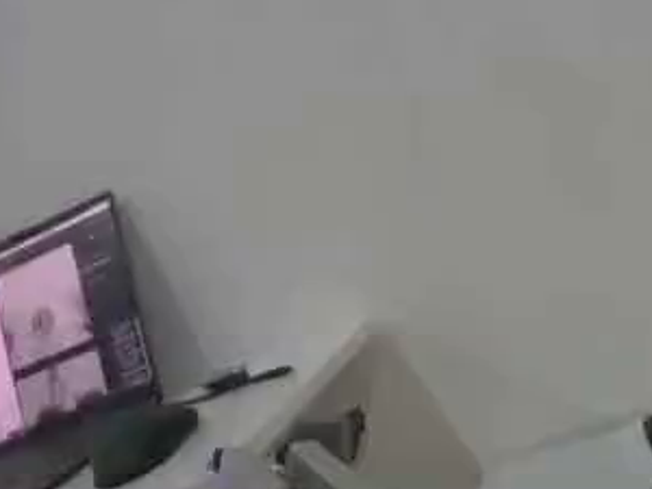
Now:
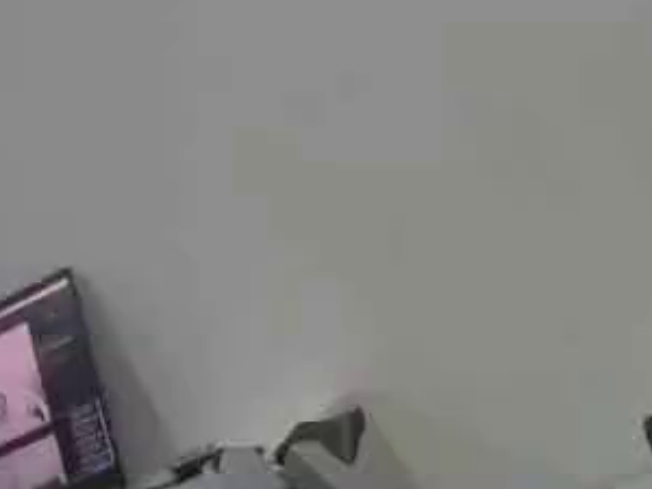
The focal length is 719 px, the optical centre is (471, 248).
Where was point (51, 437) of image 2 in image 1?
[93, 351]
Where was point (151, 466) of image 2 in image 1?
[185, 382]
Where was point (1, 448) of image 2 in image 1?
[47, 360]
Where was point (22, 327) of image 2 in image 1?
[66, 247]
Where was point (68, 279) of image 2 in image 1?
[109, 201]
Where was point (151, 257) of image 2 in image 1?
[187, 182]
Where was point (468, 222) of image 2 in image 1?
[497, 156]
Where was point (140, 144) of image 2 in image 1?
[177, 70]
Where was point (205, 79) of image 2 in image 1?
[241, 6]
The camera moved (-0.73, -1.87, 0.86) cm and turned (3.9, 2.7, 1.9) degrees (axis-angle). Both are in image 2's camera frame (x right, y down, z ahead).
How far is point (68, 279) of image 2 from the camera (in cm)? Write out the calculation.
Match in image 1: (109, 201)
Lens distortion: small
Corrected for the turn = (109, 201) rotated by (-3.9, -2.7, -1.9) degrees = (65, 262)
Shift in y = 262 - 279 = -17 px
Pixels from centre = 262 - 248 = 14 px
Depth = (focal length * move down - pixels from centre * move ahead) / shift = (719 * (-1.87) - 14 * 0.86) / (-17) = (-1344.53 - 12.04) / (-17) = -1356.57 / (-17) = 79.8 cm
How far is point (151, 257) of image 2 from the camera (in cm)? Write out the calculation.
Match in image 1: (187, 182)
Lens distortion: small
Corrected for the turn = (187, 182) rotated by (-3.9, -2.7, -1.9) degrees = (147, 240)
Shift in y = 240 - 257 = -17 px
Pixels from centre = 240 - 248 = -8 px
Depth = (focal length * move down - pixels from centre * move ahead) / shift = (719 * (-1.87) - (-8) * 0.86) / (-17) = (-1344.53 - (-6.88)) / (-17) = -1337.65 / (-17) = 78.7 cm
